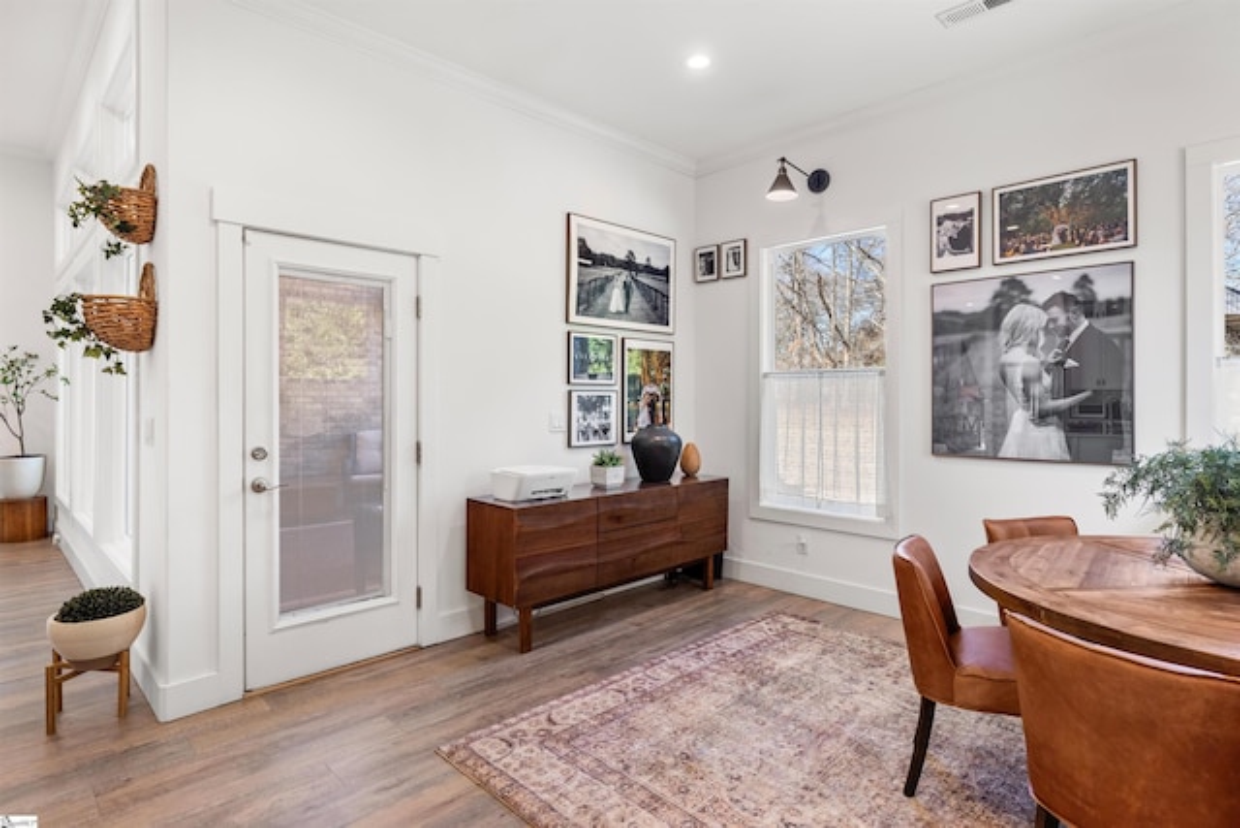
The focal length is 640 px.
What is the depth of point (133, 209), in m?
2.709
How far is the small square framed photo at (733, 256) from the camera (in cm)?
482.4
